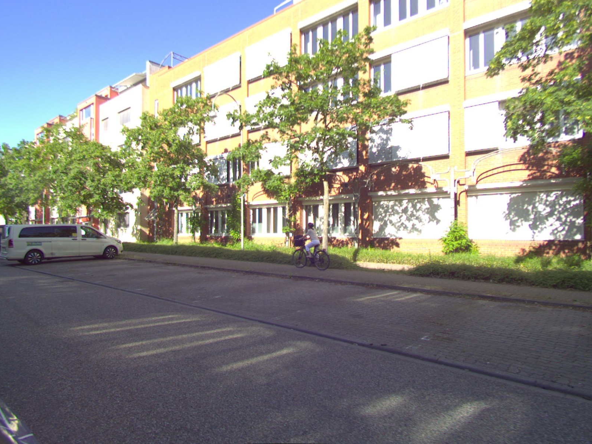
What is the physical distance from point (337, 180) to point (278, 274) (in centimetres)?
956

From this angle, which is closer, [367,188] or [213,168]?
[367,188]

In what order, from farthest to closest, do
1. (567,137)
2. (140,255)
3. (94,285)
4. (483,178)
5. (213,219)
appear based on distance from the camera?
1. (213,219)
2. (140,255)
3. (483,178)
4. (567,137)
5. (94,285)

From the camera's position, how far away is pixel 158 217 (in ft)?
106

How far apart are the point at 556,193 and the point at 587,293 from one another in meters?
6.72

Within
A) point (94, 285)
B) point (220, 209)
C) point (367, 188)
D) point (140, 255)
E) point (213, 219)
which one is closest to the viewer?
point (94, 285)

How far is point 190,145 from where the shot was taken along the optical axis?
22952 mm

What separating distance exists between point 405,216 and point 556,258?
642 centimetres

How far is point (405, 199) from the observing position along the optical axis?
18116mm

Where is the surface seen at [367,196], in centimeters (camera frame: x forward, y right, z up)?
(1906, 369, 128)

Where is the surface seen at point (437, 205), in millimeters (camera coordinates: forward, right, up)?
(17160, 6540, 747)

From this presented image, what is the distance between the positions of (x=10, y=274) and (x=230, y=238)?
1230cm

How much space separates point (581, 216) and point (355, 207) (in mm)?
8931

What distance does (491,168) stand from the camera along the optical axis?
15.6 meters

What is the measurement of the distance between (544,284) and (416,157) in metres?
8.67

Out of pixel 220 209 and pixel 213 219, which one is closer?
pixel 220 209

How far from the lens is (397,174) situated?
1818cm

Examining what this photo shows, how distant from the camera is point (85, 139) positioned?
3430 cm

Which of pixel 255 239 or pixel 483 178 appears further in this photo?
pixel 255 239

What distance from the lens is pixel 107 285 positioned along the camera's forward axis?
418 inches

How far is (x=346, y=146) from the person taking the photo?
17263mm

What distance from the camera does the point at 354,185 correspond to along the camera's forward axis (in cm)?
1974

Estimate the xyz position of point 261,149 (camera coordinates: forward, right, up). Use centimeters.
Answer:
(1527, -146, 293)
